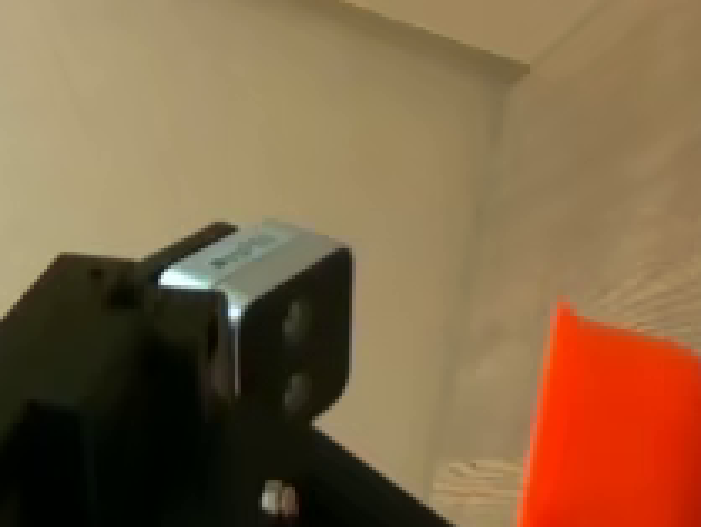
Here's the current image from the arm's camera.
Query: How far back from the lens is the point at (578,226)? (Unit: mm) Format: JSON
Result: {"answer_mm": 799}
Query: Along the viewing direction, how far away is the point at (98,276)? (Unit: mm) Format: JSON
Result: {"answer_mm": 176}
Query: How far back from the lens is the point at (524,229)? (Unit: mm) Format: JSON
Result: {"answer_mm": 914}
Query: Depth reading at the point at (28,226)? (Unit: mm) Format: JSON
Result: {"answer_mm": 923}
Query: In this picture, how far from the camera is the point at (25,370)? (Unit: mm) Format: JSON
Result: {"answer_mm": 151}
